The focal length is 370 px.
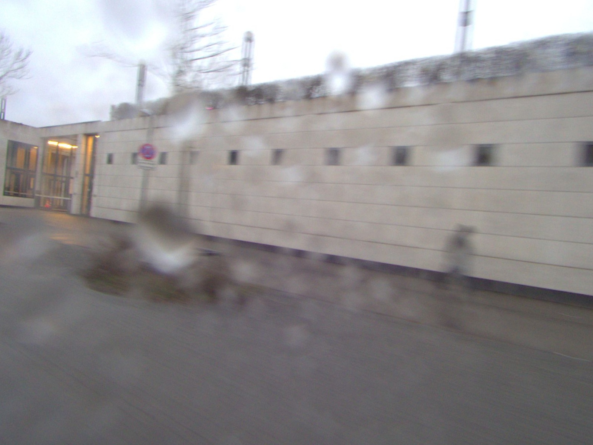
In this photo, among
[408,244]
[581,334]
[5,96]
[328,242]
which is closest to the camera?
[581,334]

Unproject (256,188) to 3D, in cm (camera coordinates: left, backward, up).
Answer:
(162, -1483, 132)

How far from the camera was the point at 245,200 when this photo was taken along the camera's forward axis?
15.1 metres

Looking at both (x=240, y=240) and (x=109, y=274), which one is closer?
(x=109, y=274)

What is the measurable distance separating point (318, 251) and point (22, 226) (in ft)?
37.5

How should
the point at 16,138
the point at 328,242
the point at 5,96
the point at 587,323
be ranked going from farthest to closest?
the point at 16,138
the point at 5,96
the point at 328,242
the point at 587,323

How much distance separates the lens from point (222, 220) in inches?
619

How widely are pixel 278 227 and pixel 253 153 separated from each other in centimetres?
324

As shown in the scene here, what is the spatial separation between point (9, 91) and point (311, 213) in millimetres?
13342

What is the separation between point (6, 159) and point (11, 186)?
6017 mm

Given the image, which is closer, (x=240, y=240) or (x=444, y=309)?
(x=444, y=309)

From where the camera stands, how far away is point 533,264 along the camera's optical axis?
9404 mm

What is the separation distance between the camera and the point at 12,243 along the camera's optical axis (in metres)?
9.78

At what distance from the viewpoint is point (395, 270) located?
11399 mm

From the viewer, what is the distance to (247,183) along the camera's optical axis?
15080 millimetres

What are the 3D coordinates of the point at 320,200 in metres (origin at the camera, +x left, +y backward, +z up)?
(-0.85, -13.09, 0.77)

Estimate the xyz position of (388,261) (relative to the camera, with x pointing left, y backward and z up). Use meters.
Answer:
(-2.93, -11.55, -1.18)

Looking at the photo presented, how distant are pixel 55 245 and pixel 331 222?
8.31 meters

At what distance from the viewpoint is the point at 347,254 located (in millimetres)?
12343

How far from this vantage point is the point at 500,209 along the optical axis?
32.6ft

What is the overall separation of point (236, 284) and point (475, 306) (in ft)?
15.9

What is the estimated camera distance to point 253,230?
14.7 metres

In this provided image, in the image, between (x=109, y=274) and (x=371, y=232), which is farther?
(x=371, y=232)
